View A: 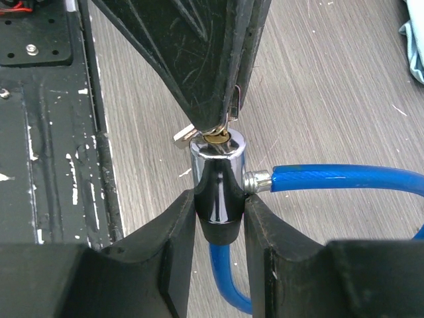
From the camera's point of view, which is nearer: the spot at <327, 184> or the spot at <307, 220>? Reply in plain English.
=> The spot at <327, 184> is in front.
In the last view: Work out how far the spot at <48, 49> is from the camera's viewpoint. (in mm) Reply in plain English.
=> It's about 306 mm away.
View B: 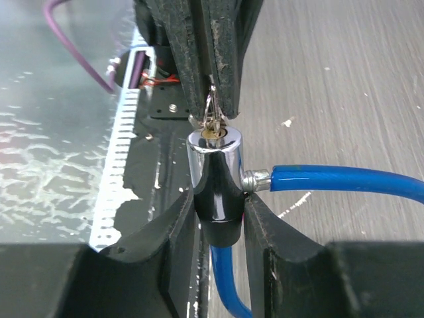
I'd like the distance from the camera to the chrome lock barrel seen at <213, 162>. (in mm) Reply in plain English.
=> 115 mm.
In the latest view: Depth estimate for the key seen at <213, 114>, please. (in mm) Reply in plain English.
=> Somewhere near 115 mm.
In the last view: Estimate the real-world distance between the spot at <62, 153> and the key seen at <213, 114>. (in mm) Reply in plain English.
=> 336 mm or so.
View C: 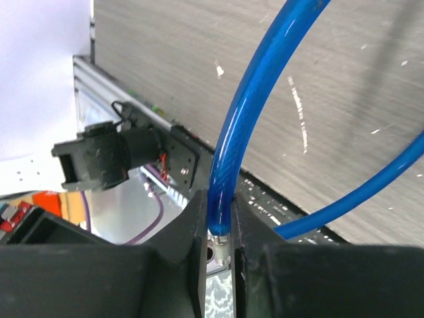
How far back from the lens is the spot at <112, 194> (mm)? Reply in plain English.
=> 682 mm.
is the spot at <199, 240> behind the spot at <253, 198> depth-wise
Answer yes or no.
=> no
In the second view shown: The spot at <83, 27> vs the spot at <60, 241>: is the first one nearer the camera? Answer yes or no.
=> no
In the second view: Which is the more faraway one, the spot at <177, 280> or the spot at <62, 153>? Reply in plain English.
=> The spot at <62, 153> is more distant.
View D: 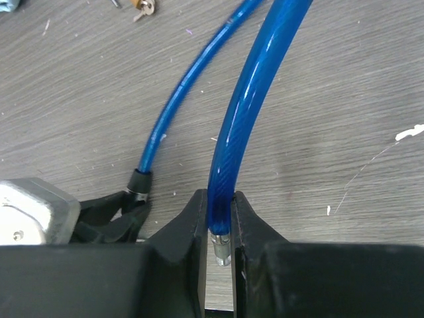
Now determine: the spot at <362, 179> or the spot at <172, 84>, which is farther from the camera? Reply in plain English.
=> The farther one is the spot at <172, 84>.
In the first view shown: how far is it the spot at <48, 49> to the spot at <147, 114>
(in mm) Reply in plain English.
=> That's roughly 122 mm.
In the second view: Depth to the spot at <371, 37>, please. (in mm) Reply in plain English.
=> 456 mm, roughly.
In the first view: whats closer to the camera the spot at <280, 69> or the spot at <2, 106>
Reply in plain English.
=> Should be the spot at <2, 106>.
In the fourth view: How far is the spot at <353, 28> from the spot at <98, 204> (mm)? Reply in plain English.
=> It's about 274 mm.
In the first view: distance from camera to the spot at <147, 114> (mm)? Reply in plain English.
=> The camera is 310 mm from the spot at <147, 114>.
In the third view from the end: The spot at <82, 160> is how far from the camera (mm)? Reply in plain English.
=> That's 379 mm.
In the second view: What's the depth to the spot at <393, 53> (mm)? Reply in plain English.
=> It's about 437 mm away.
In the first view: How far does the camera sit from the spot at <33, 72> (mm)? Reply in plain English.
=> Maybe 299 mm.
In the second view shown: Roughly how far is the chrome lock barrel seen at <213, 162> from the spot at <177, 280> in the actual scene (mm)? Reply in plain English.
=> About 49 mm.
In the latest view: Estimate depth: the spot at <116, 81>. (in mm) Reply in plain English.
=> Close to 342 mm.
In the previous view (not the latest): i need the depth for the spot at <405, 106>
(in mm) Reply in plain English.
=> 221 mm from the camera.
